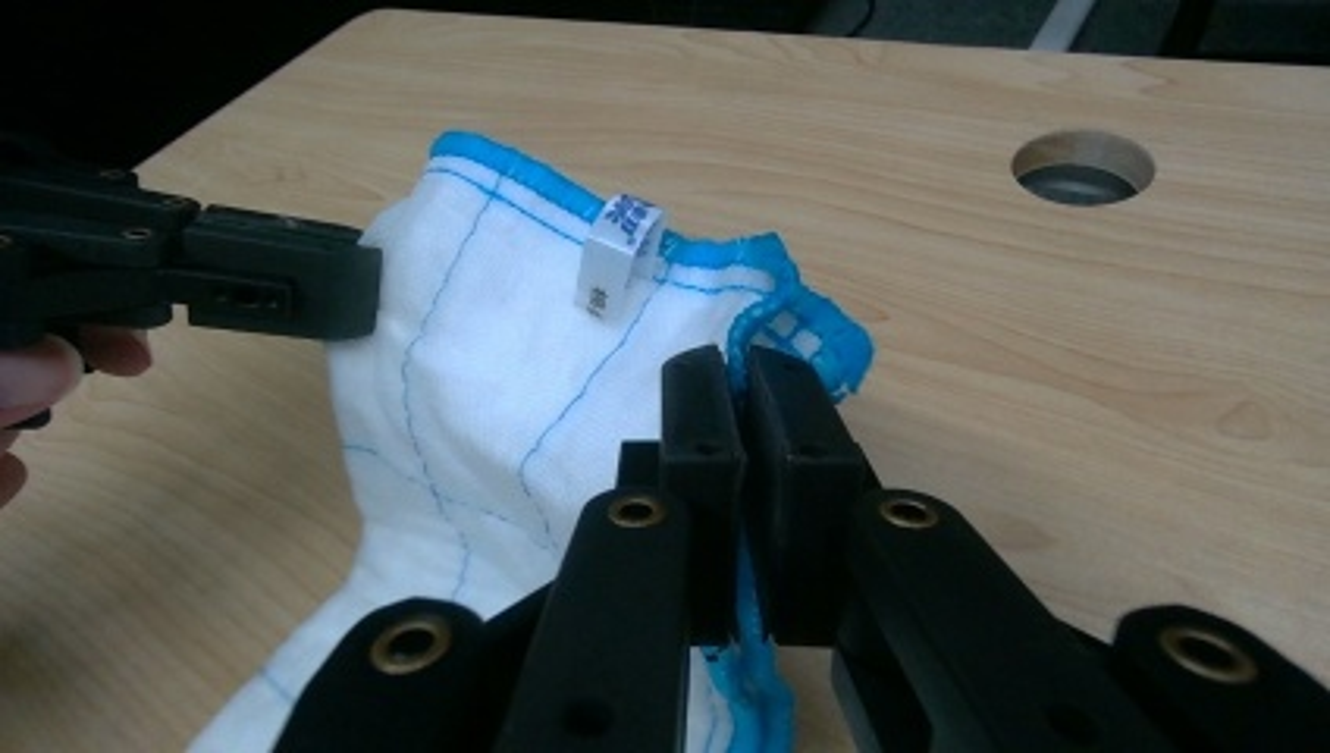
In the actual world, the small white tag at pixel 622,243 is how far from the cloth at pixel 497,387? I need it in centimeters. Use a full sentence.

The actual distance between the small white tag at pixel 622,243 and the cloth at pixel 497,387 is close to 4.4 centimeters.

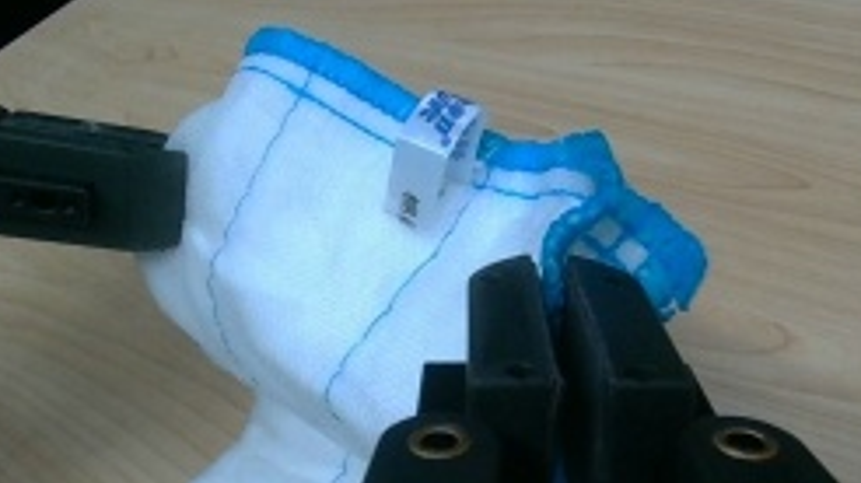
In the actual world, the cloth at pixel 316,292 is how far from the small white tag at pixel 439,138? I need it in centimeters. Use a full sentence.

The actual distance between the cloth at pixel 316,292 and the small white tag at pixel 439,138 is close to 3.8 centimeters.

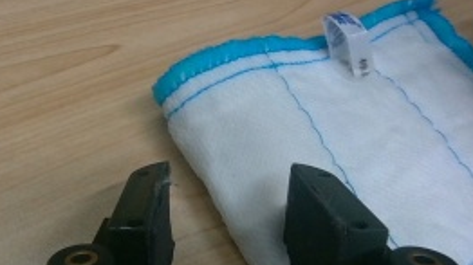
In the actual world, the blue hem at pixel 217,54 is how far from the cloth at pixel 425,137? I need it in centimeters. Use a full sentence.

The actual distance between the blue hem at pixel 217,54 and the cloth at pixel 425,137 is close to 7.4 centimeters.

